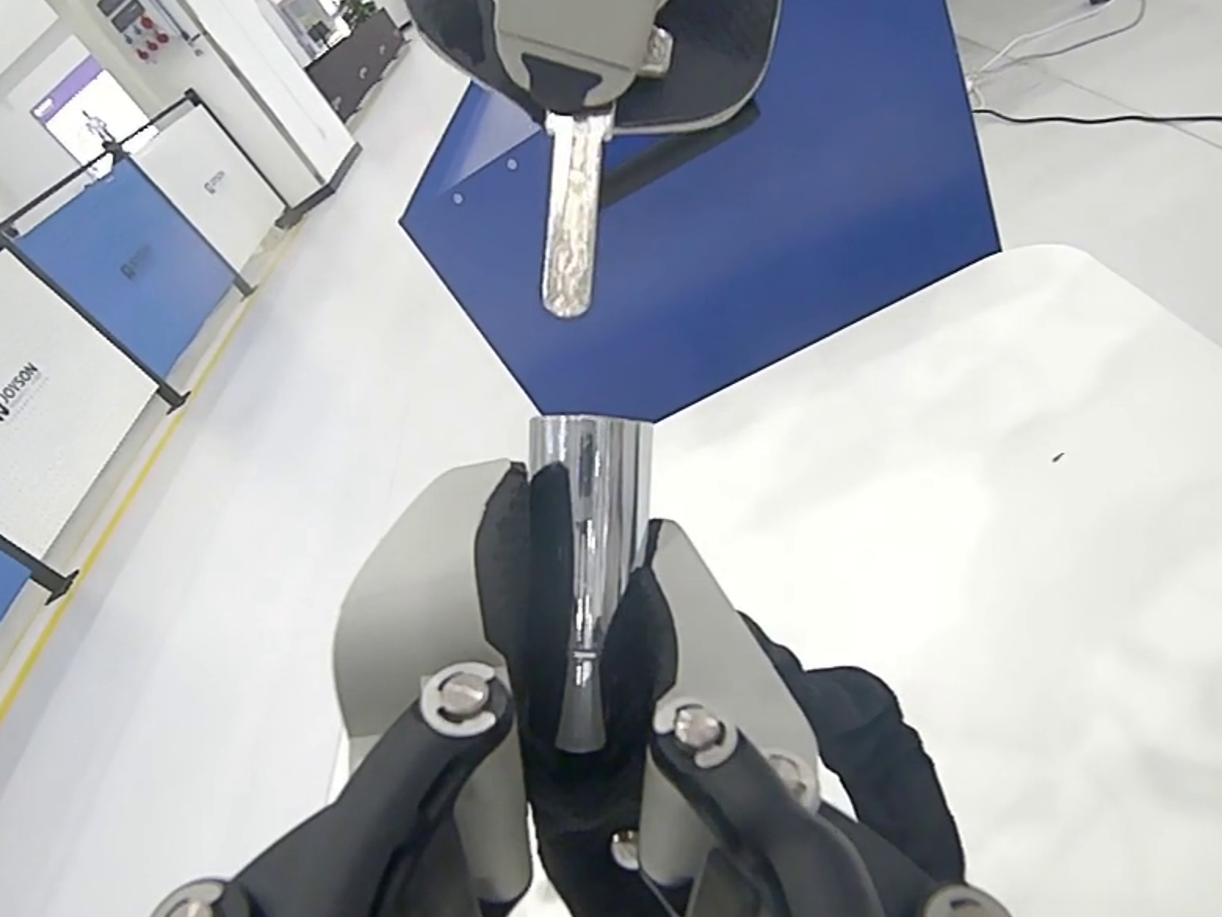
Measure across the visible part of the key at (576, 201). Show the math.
Actual size ≈ 3.0 cm
Edge pixels: (573, 319), (579, 117)
Size in the image = √((579 − 573)² + (319 − 117)²) = 202 px
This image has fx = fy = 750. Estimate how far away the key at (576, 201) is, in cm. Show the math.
Depth = focal length × actual size ÷ size in the image = 750 × 3.0 ÷ 202 = 11.1 cm
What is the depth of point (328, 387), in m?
3.004
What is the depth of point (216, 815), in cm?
158.5
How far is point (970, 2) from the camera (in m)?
2.288
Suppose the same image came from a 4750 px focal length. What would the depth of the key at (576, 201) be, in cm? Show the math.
Depth = focal length × actual size ÷ size in the image = 4750 × 3.0 ÷ 202 = 70.5 cm
